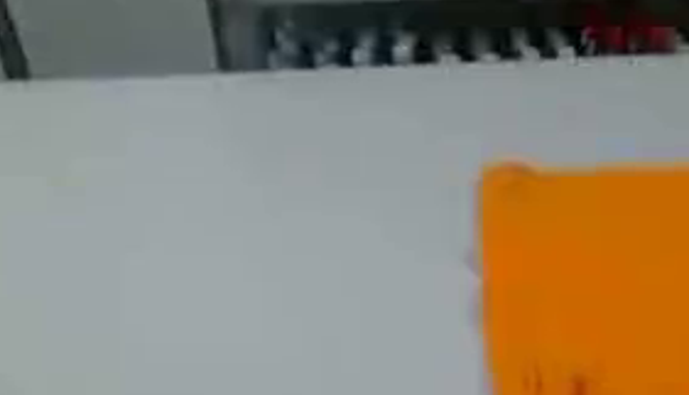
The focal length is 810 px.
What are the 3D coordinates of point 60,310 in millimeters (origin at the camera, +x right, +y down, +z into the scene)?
(-142, 59, 437)

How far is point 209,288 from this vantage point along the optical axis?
0.439 m

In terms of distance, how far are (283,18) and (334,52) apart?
0.213 metres

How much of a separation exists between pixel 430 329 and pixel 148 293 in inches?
6.08

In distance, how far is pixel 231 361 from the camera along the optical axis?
1.241 feet

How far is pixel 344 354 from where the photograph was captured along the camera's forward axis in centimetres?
37.4

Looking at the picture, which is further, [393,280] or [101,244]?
[101,244]

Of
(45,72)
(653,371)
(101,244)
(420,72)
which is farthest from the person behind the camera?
(45,72)

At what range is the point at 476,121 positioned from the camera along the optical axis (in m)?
0.617

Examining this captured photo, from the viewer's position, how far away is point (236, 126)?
0.654 meters

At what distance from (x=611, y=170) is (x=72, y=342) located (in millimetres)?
328

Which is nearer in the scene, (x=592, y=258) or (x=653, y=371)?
(x=653, y=371)

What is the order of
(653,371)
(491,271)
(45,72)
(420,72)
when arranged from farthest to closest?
(45,72)
(420,72)
(491,271)
(653,371)

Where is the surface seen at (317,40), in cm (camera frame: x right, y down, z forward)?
(-4.3, -29.8, 162.8)

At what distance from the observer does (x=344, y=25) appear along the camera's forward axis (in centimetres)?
166.9

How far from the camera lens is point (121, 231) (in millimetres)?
508

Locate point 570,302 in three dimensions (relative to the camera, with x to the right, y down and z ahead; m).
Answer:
(0.110, 0.051, 0.381)

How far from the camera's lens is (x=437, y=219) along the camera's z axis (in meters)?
0.484

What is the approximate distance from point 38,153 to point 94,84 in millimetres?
155

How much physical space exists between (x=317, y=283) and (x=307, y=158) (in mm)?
166

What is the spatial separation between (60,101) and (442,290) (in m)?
0.448

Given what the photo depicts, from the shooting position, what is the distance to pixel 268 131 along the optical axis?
63.7 cm

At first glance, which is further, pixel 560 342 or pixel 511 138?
pixel 511 138
